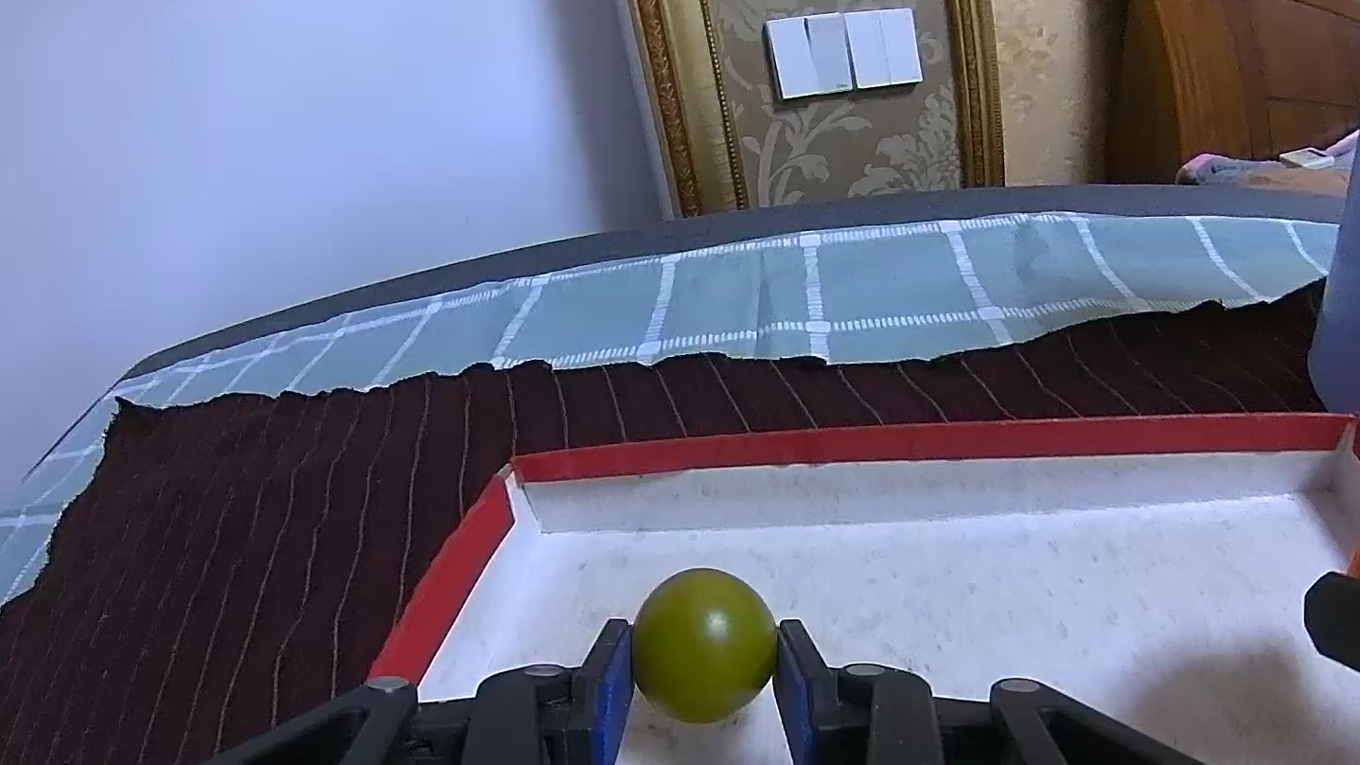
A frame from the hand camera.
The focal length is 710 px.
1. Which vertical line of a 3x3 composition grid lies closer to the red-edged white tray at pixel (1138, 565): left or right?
Right.
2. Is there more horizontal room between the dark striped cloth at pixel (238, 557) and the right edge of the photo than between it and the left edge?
Yes.
